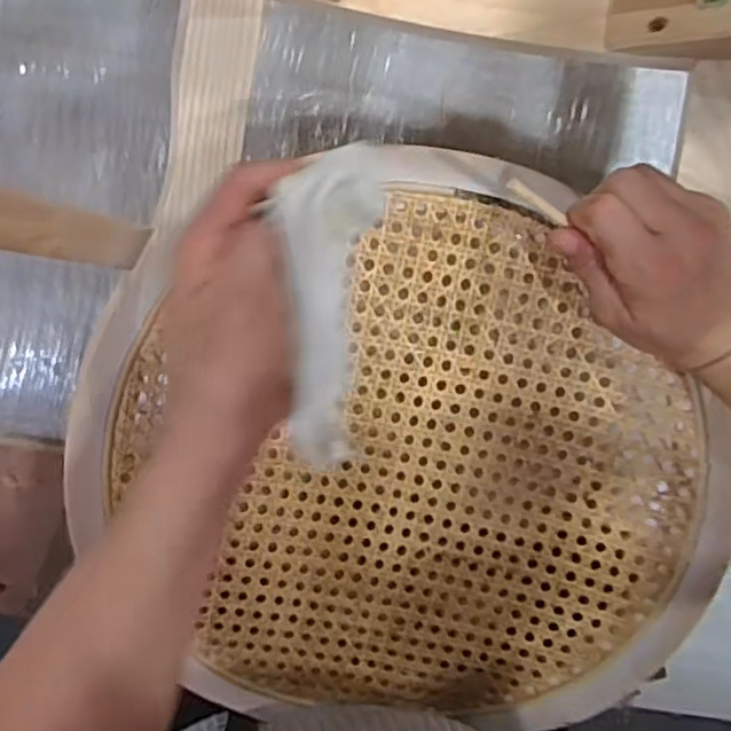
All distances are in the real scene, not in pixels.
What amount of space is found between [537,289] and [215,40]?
262mm

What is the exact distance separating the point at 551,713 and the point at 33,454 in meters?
0.44

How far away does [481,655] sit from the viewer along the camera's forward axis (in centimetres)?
56.4

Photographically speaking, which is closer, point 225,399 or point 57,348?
point 225,399

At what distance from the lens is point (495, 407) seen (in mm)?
514

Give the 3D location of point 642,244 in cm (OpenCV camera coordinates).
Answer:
(14.8, -6.6, 40.1)

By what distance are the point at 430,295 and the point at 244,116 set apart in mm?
169

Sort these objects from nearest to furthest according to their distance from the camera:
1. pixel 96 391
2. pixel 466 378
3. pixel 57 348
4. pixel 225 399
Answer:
pixel 225 399, pixel 96 391, pixel 466 378, pixel 57 348

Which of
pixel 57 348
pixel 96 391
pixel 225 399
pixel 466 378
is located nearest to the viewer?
pixel 225 399

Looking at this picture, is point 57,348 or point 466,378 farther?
point 57,348

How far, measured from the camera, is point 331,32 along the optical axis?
557 millimetres

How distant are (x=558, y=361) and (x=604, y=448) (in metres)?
0.07

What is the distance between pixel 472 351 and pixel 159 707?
28.5 centimetres

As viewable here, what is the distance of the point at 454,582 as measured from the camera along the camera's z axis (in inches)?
21.41

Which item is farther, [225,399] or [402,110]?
[402,110]

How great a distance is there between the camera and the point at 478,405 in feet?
1.68

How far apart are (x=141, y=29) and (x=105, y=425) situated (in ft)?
1.04

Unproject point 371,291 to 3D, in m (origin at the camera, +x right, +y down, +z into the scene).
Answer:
(0.004, -0.050, 0.491)

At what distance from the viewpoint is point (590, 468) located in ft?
1.71

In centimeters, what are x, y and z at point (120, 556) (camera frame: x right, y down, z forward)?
(-11.3, 8.7, 33.5)

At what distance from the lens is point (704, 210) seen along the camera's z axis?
41.1 centimetres

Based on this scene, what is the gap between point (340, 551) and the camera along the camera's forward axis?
1.747ft

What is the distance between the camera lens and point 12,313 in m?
0.56
